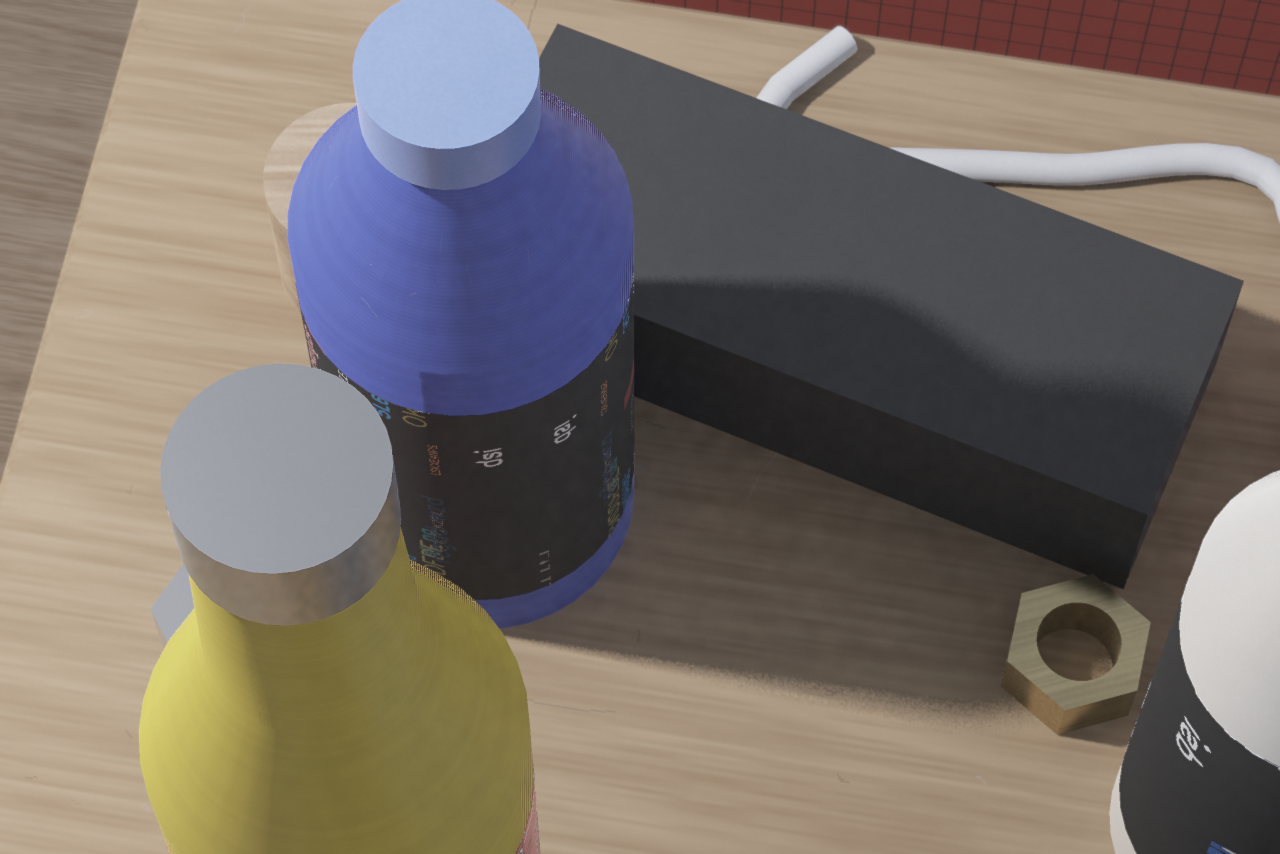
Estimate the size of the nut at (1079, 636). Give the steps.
Physical size ≈ 3.2 cm
Endpoints: (1058, 734), (1093, 574)
Size in pixels = sqrt((1093 - 1058)^2 + (734 - 574)^2) = 164 px
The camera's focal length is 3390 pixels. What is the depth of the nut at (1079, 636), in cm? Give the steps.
Depth = focal length * physical size / size in pixels = 3390 * 3.2 / 164 = 66.1 cm
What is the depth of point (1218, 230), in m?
0.72
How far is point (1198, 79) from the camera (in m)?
1.32
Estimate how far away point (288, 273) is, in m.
0.69
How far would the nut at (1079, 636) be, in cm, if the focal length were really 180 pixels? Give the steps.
Depth = focal length * physical size / size in pixels = 180 * 3.2 / 164 = 3.5 cm
